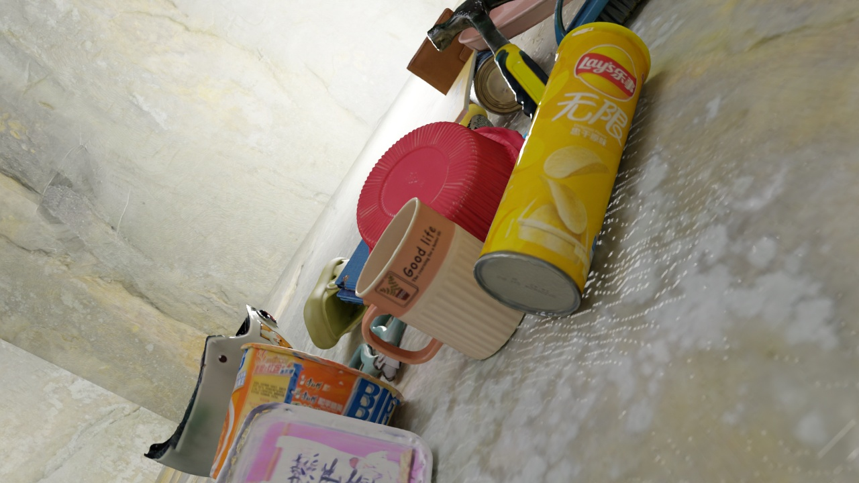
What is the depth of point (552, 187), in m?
0.389
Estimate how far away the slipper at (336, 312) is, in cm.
86.8
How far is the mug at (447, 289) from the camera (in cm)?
46.4
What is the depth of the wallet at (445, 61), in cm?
91.2
